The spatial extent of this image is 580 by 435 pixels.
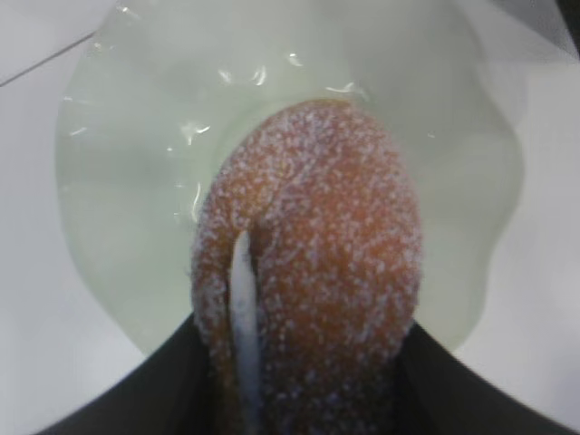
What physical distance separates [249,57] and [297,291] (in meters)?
0.186

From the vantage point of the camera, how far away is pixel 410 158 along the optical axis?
234 millimetres

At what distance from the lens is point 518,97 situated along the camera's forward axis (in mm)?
228

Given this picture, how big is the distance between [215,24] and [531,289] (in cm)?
21.1

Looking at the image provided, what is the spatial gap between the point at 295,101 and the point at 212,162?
0.199 feet

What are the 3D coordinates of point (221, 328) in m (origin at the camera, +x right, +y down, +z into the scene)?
(-0.013, 0.024, 0.087)

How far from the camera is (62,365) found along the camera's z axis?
0.964 feet

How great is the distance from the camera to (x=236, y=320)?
85 mm

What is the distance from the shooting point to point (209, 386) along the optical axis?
8.6 cm

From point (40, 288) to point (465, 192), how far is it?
0.269 metres

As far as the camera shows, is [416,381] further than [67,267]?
No

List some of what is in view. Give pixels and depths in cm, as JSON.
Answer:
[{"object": "bread", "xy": [317, 263], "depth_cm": 8.4}, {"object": "plate", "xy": [137, 180], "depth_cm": 24.5}]

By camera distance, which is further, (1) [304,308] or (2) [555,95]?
(2) [555,95]

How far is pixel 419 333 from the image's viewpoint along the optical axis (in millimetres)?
93

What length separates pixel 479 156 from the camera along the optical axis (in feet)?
0.762

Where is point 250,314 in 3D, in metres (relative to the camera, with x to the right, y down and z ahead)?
(-0.008, 0.021, 0.084)

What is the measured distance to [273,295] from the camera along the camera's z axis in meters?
0.084

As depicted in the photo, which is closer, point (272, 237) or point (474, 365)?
point (272, 237)
